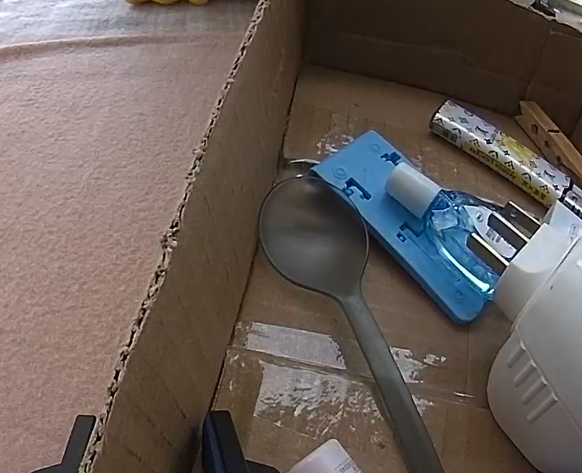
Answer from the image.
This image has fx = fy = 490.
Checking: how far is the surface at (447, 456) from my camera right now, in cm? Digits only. 12.6
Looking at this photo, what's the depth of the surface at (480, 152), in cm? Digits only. 19.8
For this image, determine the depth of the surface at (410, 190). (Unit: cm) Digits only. 16.5
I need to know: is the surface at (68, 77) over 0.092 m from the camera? yes
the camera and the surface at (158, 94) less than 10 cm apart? no
